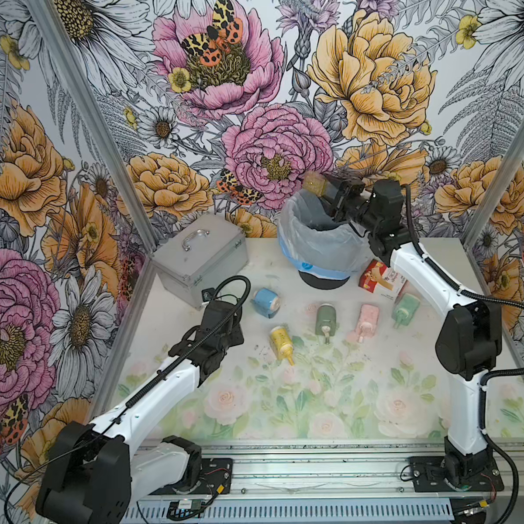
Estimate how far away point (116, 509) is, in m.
0.423
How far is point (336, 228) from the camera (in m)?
0.885
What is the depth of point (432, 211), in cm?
118.3
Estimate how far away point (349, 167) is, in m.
1.044
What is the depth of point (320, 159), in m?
1.026
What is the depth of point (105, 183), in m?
0.987
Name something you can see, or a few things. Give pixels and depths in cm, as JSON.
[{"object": "yellow pencil sharpener", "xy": [282, 344], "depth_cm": 88.2}, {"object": "dark green pencil sharpener", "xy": [326, 325], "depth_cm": 92.8}, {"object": "pink pencil sharpener", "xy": [366, 326], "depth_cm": 93.8}, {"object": "mint green pencil sharpener", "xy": [404, 311], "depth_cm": 96.1}]
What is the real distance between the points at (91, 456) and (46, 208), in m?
0.572
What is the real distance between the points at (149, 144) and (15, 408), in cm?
73.6
